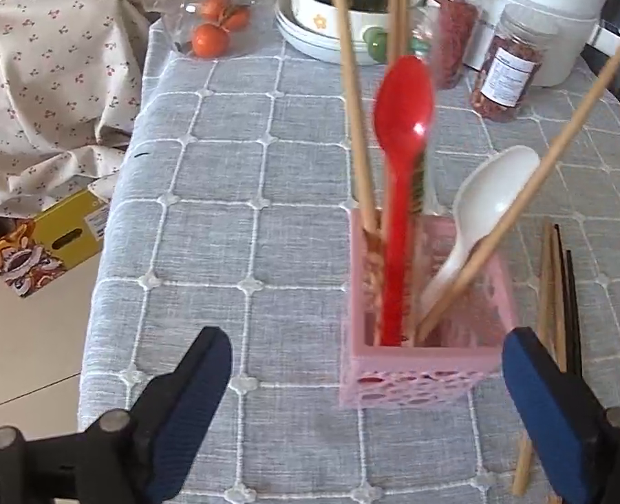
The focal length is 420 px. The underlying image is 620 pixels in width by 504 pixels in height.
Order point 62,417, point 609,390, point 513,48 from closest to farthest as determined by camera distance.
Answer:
1. point 609,390
2. point 513,48
3. point 62,417

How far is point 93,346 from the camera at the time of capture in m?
0.260

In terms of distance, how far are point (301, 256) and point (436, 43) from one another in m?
0.264

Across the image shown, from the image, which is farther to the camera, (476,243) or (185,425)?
(476,243)

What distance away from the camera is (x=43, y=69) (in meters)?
0.418

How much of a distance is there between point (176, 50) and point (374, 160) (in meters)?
0.274

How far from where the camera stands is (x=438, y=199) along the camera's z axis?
1.104 ft

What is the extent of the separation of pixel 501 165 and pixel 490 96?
259mm

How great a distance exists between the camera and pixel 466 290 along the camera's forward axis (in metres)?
0.202

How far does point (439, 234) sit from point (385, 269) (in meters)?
0.035

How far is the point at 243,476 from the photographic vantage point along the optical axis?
217 millimetres

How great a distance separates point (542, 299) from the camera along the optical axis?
0.282 metres

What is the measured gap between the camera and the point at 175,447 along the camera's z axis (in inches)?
3.13

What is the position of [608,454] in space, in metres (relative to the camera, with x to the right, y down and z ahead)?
(0.056, 0.041, 0.060)

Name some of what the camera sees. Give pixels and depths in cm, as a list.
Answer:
- grey checked tablecloth (247,177): 33.8 cm
- white spoon (487,197): 18.3 cm
- pink perforated holder (426,362): 16.9 cm
- red spoon (401,148): 17.4 cm

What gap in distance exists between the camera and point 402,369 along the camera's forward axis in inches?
7.11

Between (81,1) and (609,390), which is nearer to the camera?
(609,390)

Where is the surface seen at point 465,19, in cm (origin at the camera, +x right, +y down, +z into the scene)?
(14.8, -22.9, 35.1)
